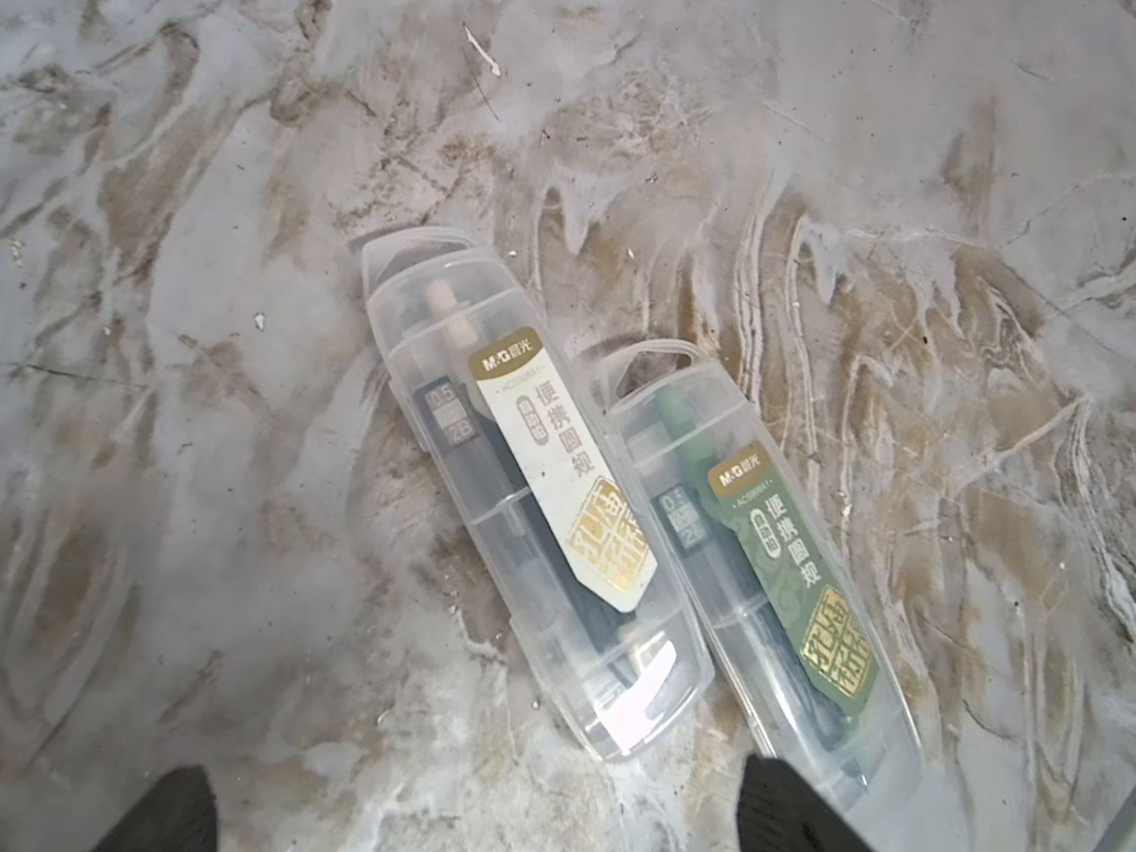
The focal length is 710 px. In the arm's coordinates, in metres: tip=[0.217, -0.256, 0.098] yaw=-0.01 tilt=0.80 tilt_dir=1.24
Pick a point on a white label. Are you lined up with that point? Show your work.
White label: pixel (575, 476)
Spot straight below the gripper: (376, 717)
Error right in the image ≈ 0.047 m
Error up in the image ≈ 0.054 m
Image right, in the arm's axes = (cos(yaw), sin(yaw)) = (cos(-0.01), sin(-0.01)) = (1.000, -0.010)
Image up, in the arm's axes = (-sin(yaw), cos(yaw)) = (0.010, 1.000)
Move = error right * image right + error up * image up = 0.047 * (1.000, -0.010) + 0.054 * (0.010, 1.000) = (0.048, 0.054) m
New position = tip + move = (0.217, -0.256) + (0.048, 0.054) = (0.265, -0.202) m
Distance to move = sqrt(0.048^2 + 0.054^2) = 0.072 m
Lined up (within 0.02 m)? 0.072 >= 0.02, so no
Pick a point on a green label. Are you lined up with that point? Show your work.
Green label: pixel (767, 582)
Spot straight below the gripper: (376, 717)
Error right in the image ≈ 0.103 m
Error up in the image ≈ 0.029 m
Image right, in the arm's axes = (cos(yaw), sin(yaw)) = (cos(-0.01), sin(-0.01)) = (1.000, -0.010)
Image up, in the arm's axes = (-sin(yaw), cos(yaw)) = (0.010, 1.000)
Move = error right * image right + error up * image up = 0.103 * (1.000, -0.010) + 0.029 * (0.010, 1.000) = (0.103, 0.028) m
New position = tip + move = (0.217, -0.256) + (0.103, 0.028) = (0.320, -0.228) m
Distance to move = sqrt(0.103^2 + 0.028^2) = 0.107 m
Lined up (within 0.02 m)? 0.107 >= 0.02, so no
